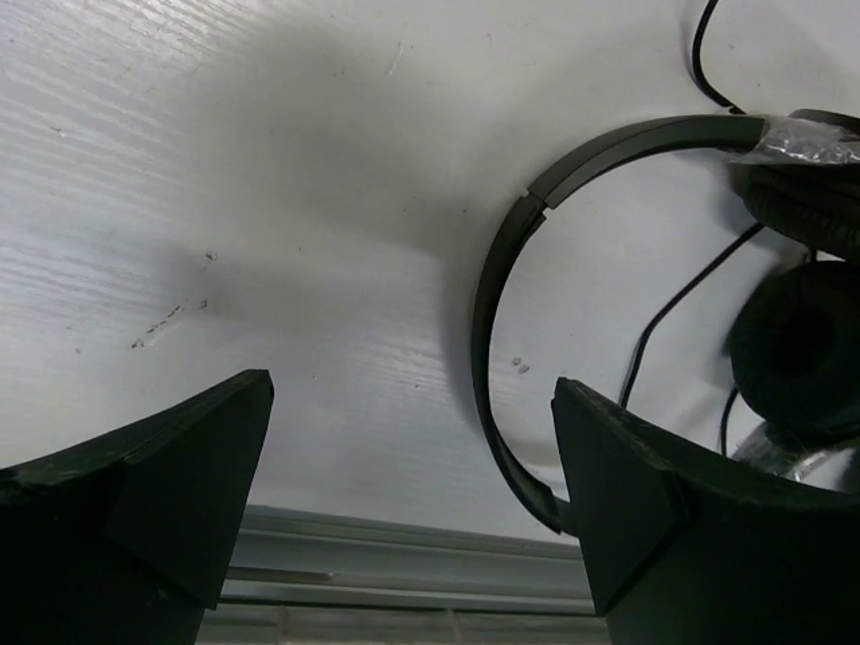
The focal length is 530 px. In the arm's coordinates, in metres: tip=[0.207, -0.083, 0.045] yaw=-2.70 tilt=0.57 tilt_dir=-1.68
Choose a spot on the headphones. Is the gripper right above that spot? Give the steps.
Headphones: at (796, 332)
Where the gripper would land: (378, 333)
Error right in the picture: about 0.158 m
Error up in the picture: about -0.007 m
Picture right, in the arm's axes = (cos(yaw), sin(yaw)) = (cos(-2.70), sin(-2.70)) = (-0.904, -0.427)
Picture up, in the arm's axes = (-sin(yaw), cos(yaw)) = (0.427, -0.904)
Move = error right * picture right + error up * picture up = 0.158 * (-0.904, -0.427) + (-0.007) * (0.427, -0.904) = (-0.146, -0.061) m
Goal = tip + move = (0.207, -0.083) + (-0.146, -0.061) = (0.061, -0.144) m
Length of the move = sqrt((-0.146)^2 + (-0.061)^2) = 0.158 m
Lined up (within 0.02 m)? 0.158 >= 0.02, so no
